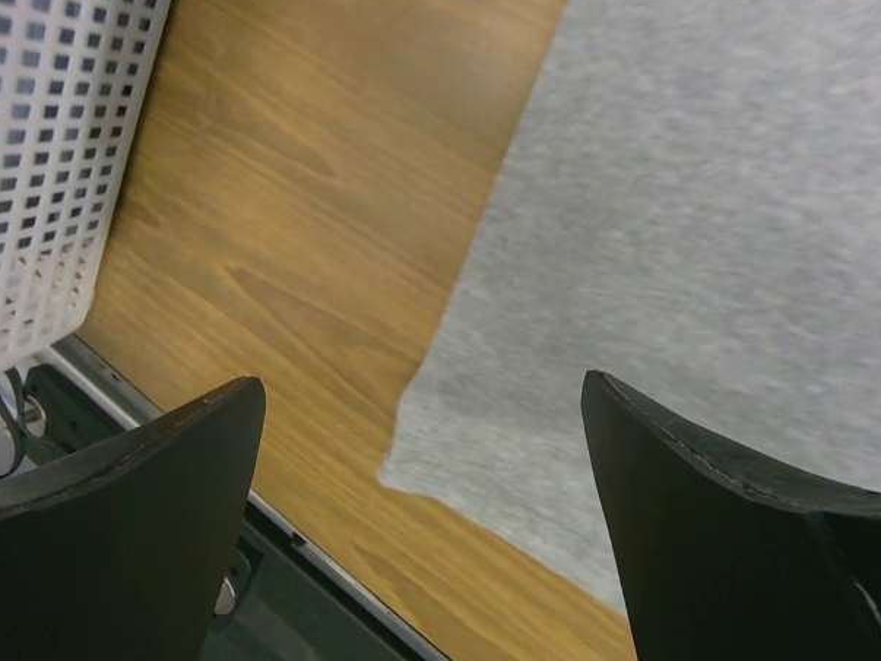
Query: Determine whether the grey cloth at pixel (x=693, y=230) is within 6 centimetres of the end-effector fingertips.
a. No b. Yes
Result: a
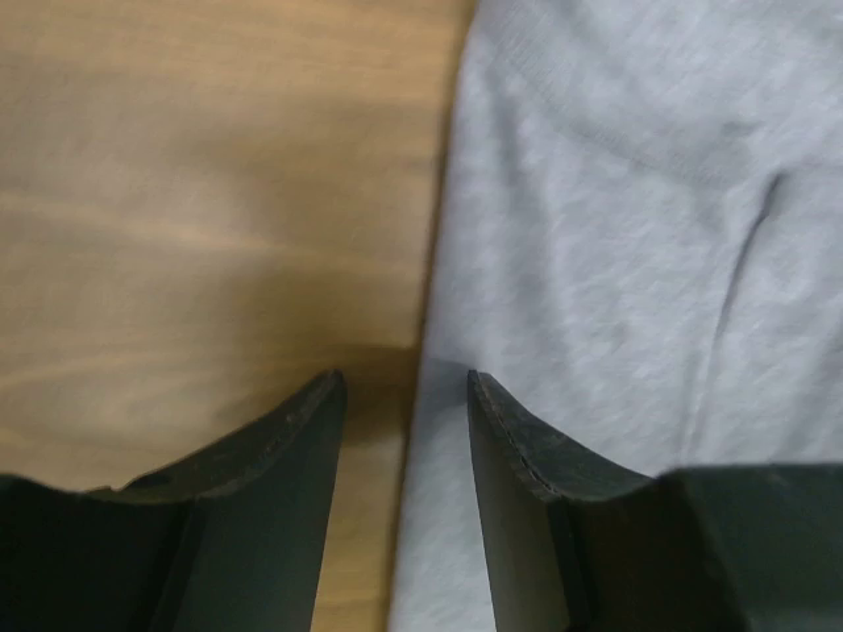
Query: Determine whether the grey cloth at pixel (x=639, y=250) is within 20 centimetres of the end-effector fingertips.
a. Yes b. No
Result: a
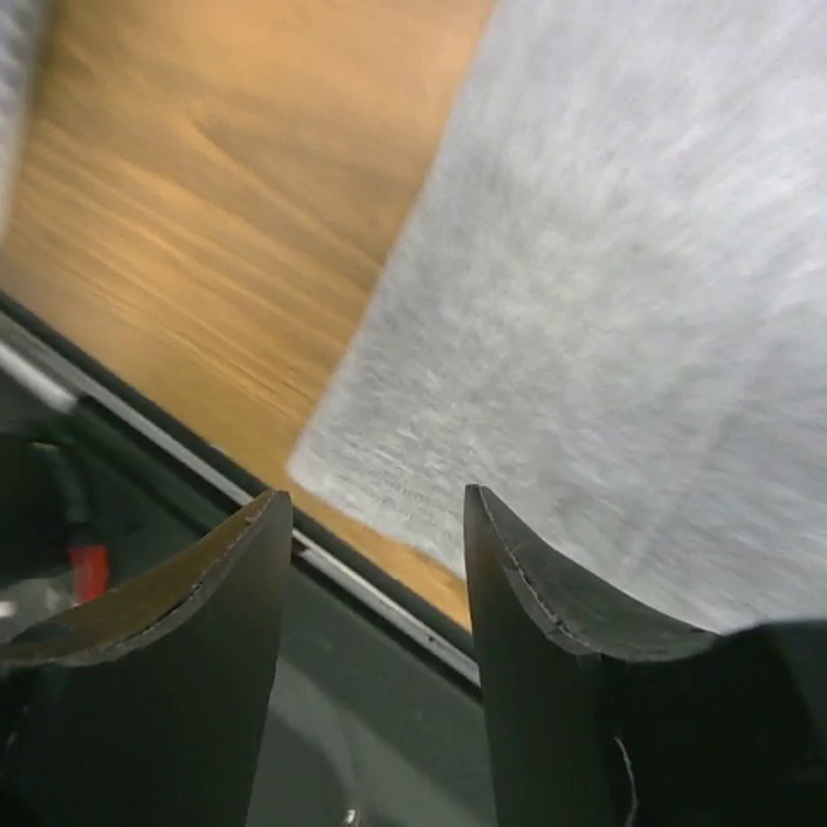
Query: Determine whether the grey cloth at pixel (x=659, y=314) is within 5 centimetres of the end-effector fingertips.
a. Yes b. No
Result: b
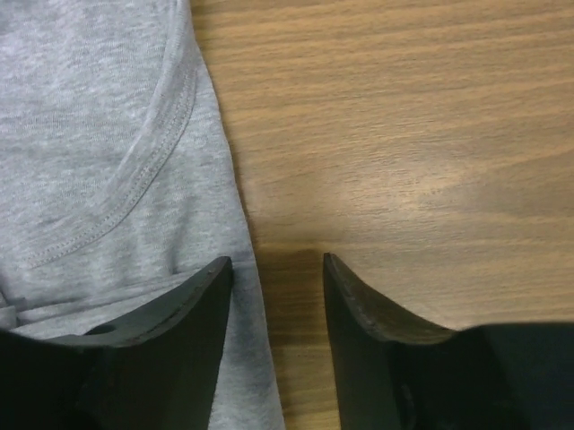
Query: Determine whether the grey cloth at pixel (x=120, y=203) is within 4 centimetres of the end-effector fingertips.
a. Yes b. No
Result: b
